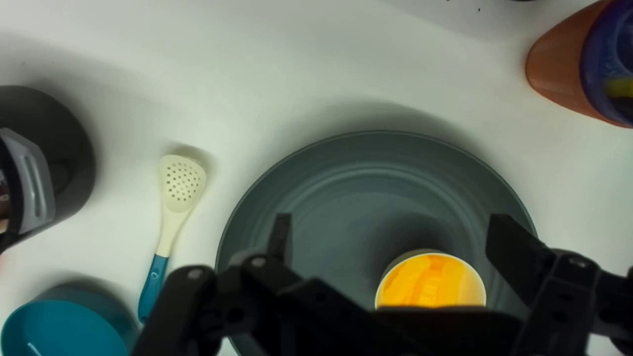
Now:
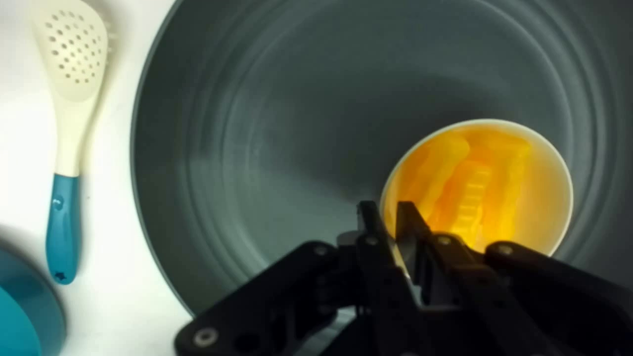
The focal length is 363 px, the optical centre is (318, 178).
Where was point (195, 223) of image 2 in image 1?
hidden
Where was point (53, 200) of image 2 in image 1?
[151, 271]
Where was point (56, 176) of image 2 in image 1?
[155, 255]
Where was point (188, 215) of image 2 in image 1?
hidden
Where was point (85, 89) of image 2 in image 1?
[183, 204]
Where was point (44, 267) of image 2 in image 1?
[134, 312]
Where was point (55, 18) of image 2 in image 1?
[174, 165]
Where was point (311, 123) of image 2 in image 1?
[324, 235]
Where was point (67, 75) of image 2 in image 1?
[173, 195]
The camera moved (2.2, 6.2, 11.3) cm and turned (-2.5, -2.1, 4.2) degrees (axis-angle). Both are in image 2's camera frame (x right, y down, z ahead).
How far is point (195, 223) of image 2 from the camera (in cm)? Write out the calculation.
Same point in image 1: hidden, so can't triangulate
Depth by eye: about 19.4 cm
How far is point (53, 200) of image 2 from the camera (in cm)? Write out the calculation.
Same point in image 1: (151, 271)
Lens distortion: small
With the camera's turn undone = (151, 271) rotated by (2.5, 2.1, -4.2) degrees = (175, 264)
Shift in x = 175 - 53 = 122 px
Pixels from centre = 175 - 318 = -143 px
Depth = (focal length * move right - pixels from centre * move ahead) / shift = (363 * 2.2 - (-143) * 11.3) / 122 = (798.6 - (-1615.9)) / 122 = 2414.5 / 122 = 19.8 cm
